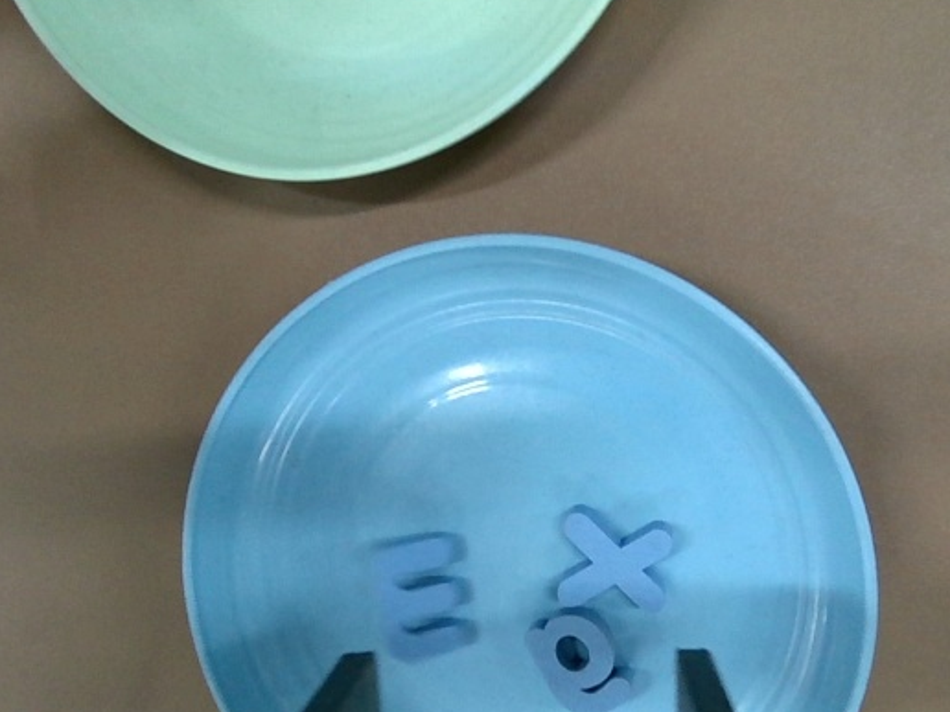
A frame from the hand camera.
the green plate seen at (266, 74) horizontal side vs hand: left
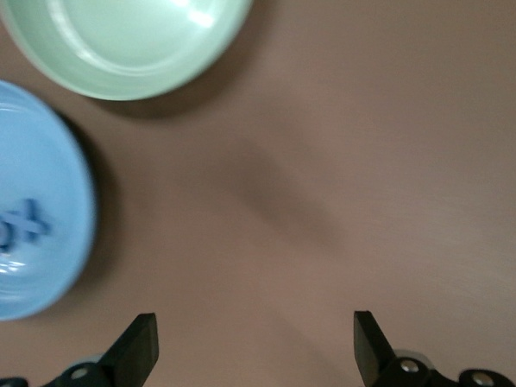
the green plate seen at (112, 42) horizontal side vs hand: left
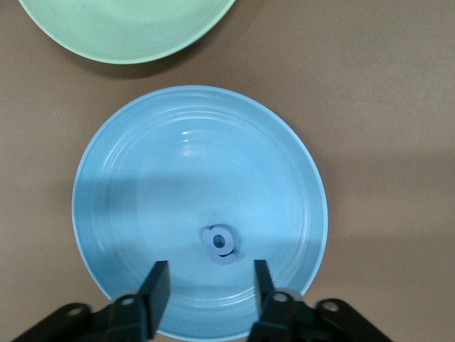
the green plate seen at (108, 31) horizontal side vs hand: left
